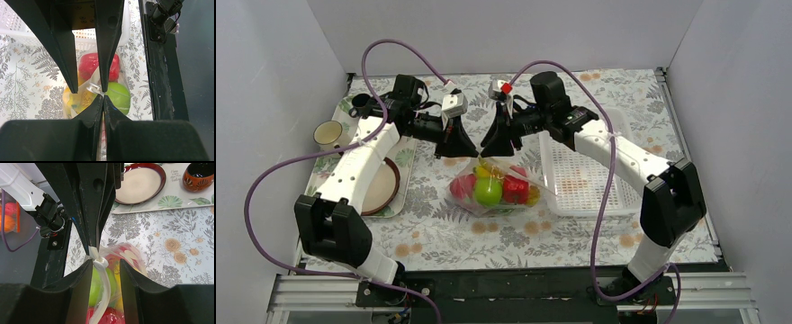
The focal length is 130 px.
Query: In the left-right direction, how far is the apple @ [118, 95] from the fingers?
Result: 27 mm right
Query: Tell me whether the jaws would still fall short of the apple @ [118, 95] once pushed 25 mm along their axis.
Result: yep
